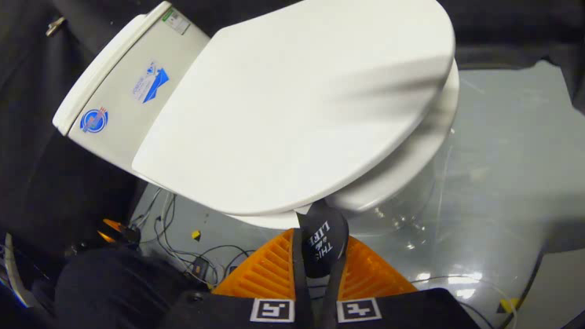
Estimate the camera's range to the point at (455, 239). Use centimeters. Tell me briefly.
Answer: I'd estimate 33.6 centimeters.
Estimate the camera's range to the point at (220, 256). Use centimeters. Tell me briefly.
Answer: I'd estimate 55.4 centimeters.
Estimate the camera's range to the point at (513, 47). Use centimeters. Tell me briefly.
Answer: I'd estimate 37.3 centimeters.
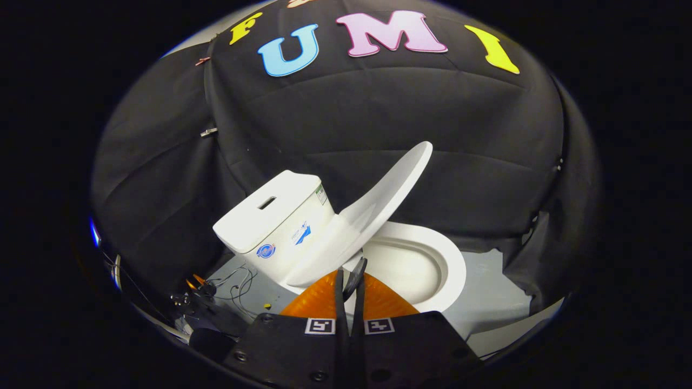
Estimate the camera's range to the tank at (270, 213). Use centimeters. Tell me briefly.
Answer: I'd estimate 42.6 centimeters.
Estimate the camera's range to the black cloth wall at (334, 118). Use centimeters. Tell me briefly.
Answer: I'd estimate 62.7 centimeters.
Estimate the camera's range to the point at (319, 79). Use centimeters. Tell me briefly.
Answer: I'd estimate 52.7 centimeters.
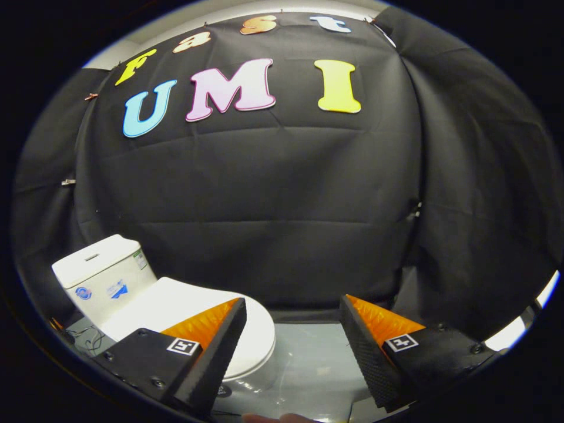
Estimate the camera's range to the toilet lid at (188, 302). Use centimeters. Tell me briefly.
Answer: I'd estimate 41.4 centimeters.
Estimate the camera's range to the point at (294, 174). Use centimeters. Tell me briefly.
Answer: I'd estimate 64.3 centimeters.
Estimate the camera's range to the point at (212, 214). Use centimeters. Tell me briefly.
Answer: I'd estimate 68.7 centimeters.
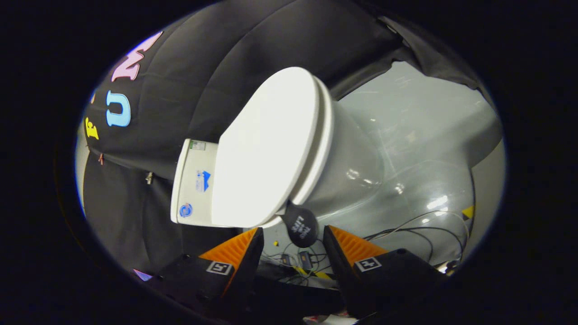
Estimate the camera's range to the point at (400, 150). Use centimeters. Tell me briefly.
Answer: I'd estimate 30.0 centimeters.
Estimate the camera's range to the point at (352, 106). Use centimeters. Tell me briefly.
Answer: I'd estimate 43.9 centimeters.
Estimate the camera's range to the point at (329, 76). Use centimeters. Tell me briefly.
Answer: I'd estimate 50.9 centimeters.
